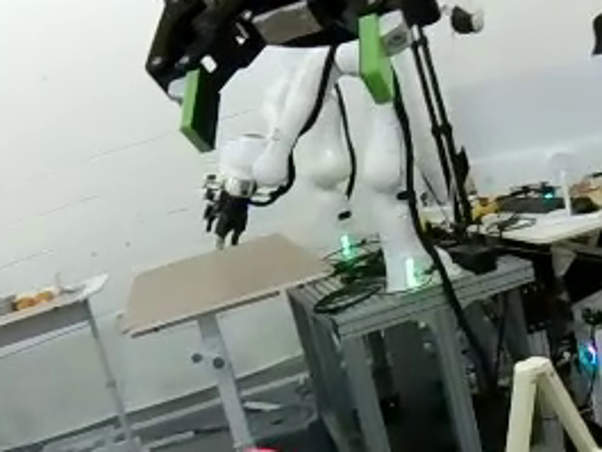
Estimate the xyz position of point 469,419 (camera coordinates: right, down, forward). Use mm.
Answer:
(504, 563, 2370)

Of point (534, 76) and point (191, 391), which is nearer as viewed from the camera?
point (534, 76)

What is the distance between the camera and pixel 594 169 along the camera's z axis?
2.475 meters

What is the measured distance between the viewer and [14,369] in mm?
4089

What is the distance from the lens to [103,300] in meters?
4.177

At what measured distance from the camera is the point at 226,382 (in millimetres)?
2265

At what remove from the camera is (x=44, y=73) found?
160.49 inches

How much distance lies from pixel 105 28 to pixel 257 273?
2.176m

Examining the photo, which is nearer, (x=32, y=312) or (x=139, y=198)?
(x=32, y=312)

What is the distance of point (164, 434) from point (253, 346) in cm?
67.0

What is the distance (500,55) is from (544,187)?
1.779 meters

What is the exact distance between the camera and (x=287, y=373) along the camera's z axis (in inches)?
171.15

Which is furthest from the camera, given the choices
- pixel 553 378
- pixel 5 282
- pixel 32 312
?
pixel 5 282

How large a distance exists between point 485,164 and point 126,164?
2101 millimetres

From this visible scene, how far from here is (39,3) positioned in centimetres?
406.4

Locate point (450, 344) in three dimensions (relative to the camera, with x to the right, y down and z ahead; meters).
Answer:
(0.432, 0.332, 2.324)

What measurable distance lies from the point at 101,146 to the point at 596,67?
2.587 m

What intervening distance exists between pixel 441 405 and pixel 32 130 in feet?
8.309

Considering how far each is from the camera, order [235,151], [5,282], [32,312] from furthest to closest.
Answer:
1. [5,282]
2. [32,312]
3. [235,151]

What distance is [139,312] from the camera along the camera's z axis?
2.402 m

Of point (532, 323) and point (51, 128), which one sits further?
point (51, 128)

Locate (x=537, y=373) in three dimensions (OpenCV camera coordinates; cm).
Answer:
(35.7, 21.4, 119.2)

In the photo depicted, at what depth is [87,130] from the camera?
4127mm
